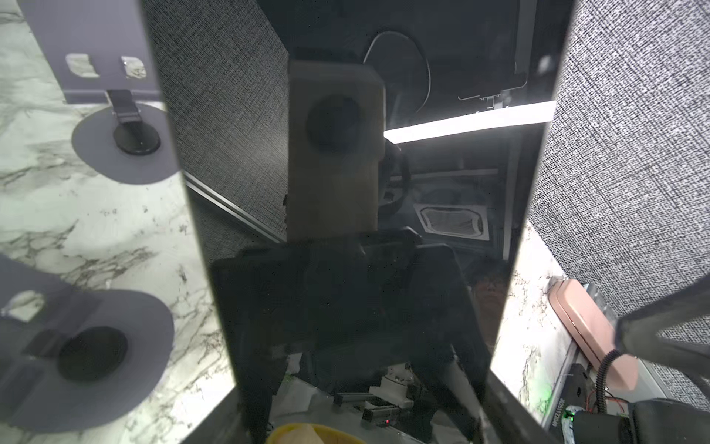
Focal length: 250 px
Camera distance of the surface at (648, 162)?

~41.1 cm

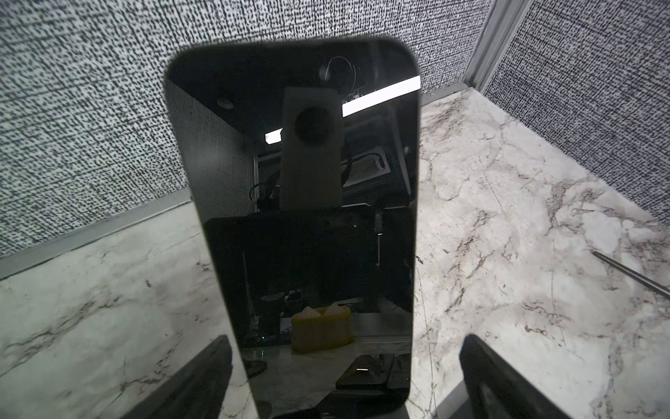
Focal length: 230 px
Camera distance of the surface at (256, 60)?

~6.1 cm

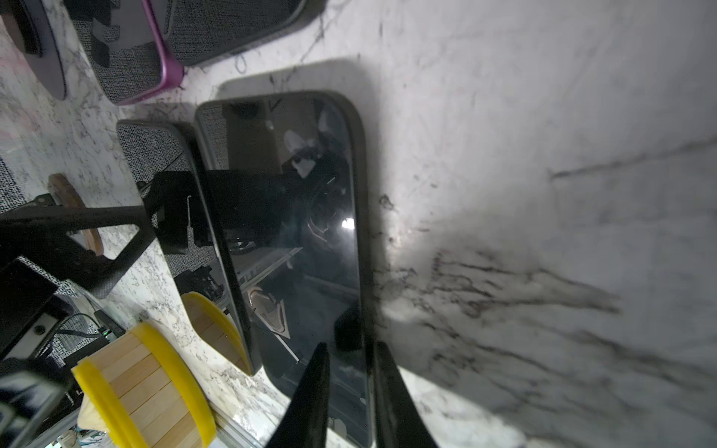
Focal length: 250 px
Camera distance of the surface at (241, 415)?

~22.9 cm

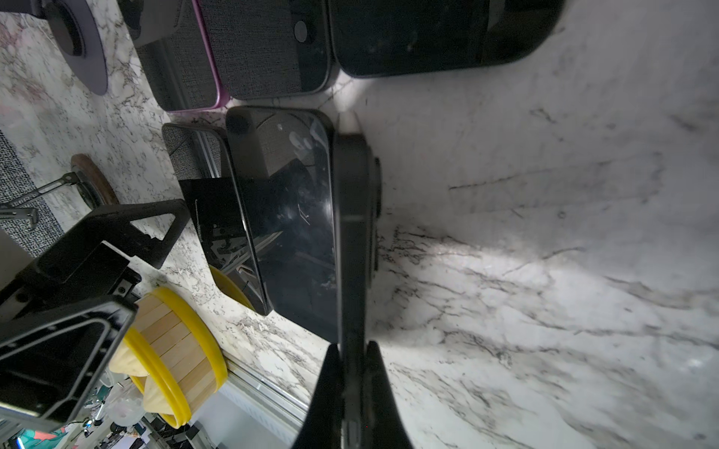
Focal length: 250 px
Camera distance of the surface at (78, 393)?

~14.2 cm

